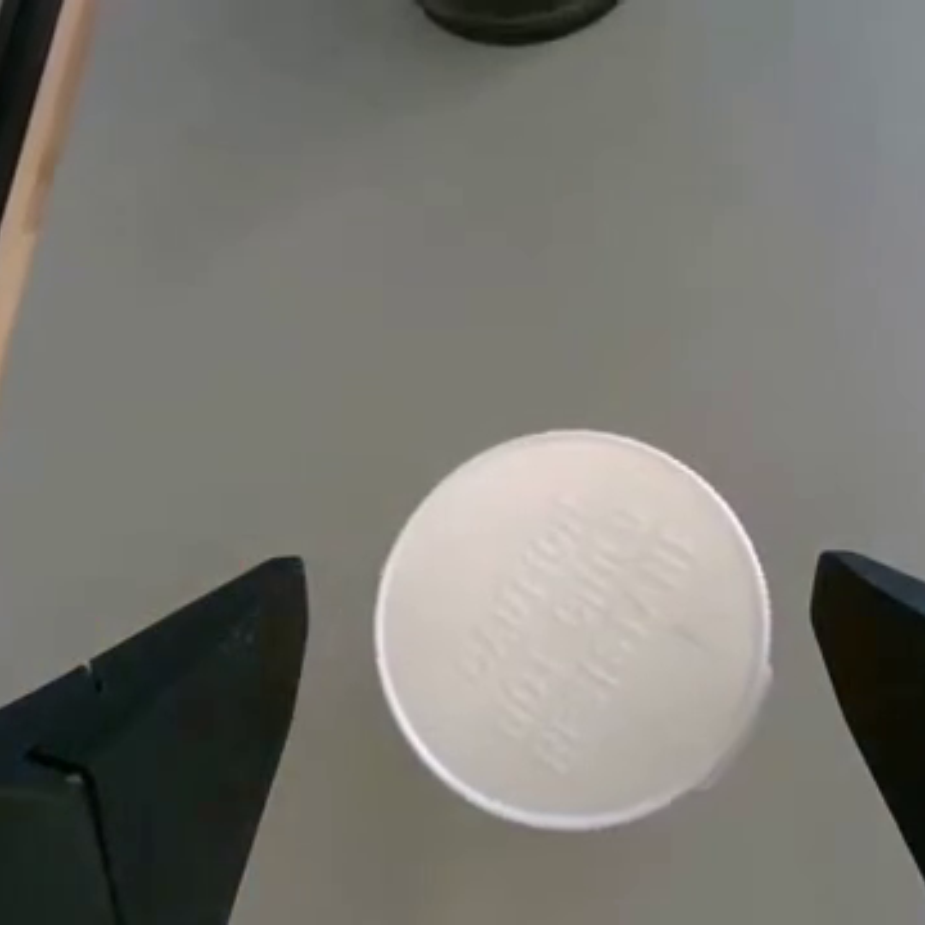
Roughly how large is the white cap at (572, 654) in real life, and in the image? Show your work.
Real span ≈ 4.3 cm
Endpoints: (572, 432), (572, 828)
Span in the image = 828 - 432 = 396 px
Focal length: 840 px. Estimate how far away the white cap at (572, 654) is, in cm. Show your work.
Distance from the camera = focal length * real span / span in the image = 840 * 4.3 / 396 = 9.1 cm
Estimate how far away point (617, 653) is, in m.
0.091
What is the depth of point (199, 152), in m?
0.216
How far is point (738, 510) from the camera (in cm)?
16.1
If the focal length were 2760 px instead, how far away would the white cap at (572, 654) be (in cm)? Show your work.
Distance from the camera = focal length * real span / span in the image = 2760 * 4.3 / 396 = 30.0 cm
